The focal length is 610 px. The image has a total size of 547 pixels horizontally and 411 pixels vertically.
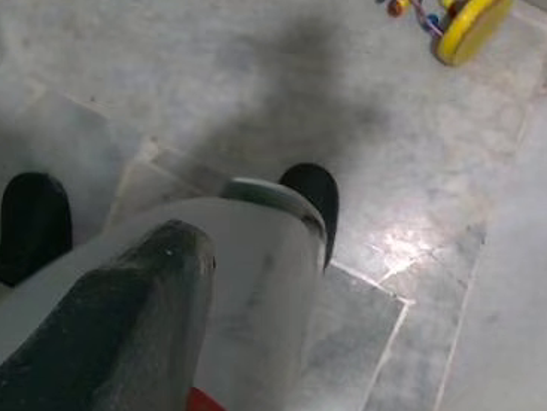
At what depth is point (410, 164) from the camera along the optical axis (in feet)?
2.002

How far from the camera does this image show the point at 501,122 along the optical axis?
0.597 metres

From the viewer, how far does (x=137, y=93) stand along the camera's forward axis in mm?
645

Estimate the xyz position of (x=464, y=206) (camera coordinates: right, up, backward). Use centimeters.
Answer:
(19.5, -0.1, -60.5)

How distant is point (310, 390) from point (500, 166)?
0.997 ft

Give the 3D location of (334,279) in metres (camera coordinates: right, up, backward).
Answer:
(0.063, -0.076, -0.624)

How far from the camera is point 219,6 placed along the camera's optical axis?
630 millimetres

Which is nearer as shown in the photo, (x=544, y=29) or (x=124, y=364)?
(x=124, y=364)

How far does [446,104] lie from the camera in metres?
0.603

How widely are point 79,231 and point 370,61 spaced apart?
1.137ft

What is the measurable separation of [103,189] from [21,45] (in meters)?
0.169

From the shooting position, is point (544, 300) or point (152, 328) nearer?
point (152, 328)

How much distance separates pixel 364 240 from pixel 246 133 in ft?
0.535

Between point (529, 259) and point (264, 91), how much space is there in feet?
1.058

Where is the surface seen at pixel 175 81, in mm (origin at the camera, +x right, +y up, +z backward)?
(-99, 127, -639)

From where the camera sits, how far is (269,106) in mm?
627

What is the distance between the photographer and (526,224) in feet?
1.963

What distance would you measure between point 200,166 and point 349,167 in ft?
0.502

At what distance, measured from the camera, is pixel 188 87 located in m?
0.638

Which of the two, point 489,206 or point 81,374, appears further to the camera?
point 489,206

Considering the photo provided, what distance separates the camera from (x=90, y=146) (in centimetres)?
65.3
